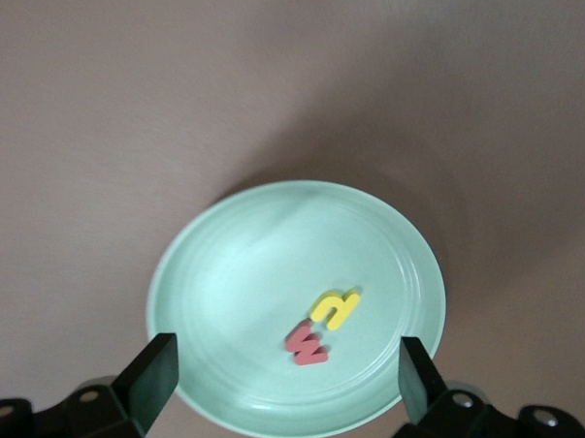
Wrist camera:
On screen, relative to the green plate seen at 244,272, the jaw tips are lower.
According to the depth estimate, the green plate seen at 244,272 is 0.261 meters from the camera.
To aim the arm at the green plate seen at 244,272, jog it 0.037 meters left and 0.012 meters up.
